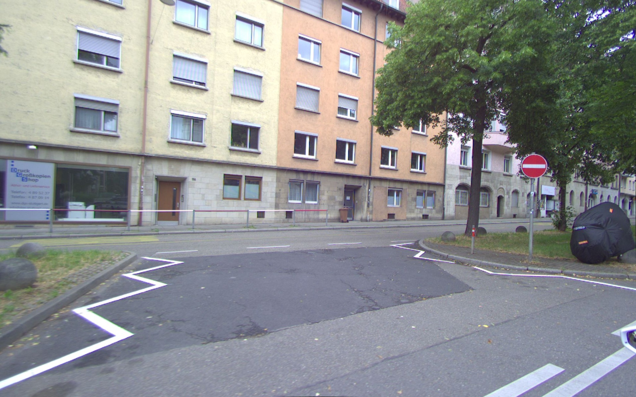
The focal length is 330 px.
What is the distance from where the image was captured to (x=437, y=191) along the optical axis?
27.1 m

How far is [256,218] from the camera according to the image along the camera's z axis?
18.9m

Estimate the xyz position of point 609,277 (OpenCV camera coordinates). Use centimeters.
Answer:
(606, 154, 683)

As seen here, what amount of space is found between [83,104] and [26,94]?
195 cm

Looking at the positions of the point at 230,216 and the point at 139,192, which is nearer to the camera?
the point at 139,192

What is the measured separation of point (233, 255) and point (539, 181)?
1542 inches

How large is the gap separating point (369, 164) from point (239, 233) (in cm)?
1223

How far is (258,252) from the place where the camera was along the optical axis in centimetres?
864

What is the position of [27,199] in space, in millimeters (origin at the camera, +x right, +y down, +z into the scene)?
(-12253, -33, 13651)

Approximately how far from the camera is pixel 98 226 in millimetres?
14531

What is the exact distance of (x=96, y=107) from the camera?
49.1ft

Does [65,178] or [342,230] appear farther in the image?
[65,178]

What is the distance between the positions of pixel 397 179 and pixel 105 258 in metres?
20.9

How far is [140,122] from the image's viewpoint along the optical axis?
1567 centimetres

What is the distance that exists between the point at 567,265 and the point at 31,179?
1908 cm

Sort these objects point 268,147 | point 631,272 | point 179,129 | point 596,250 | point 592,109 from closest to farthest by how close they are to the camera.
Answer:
1. point 631,272
2. point 596,250
3. point 592,109
4. point 179,129
5. point 268,147

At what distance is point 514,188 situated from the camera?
33841mm

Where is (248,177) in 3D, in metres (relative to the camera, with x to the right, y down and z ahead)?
(-4.13, -1.30, 18.84)

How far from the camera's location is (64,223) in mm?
14300

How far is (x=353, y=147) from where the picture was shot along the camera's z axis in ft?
74.2

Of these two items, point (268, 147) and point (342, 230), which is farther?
point (268, 147)

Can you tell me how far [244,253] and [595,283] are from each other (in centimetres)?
761

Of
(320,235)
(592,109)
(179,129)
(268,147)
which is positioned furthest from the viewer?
(268,147)
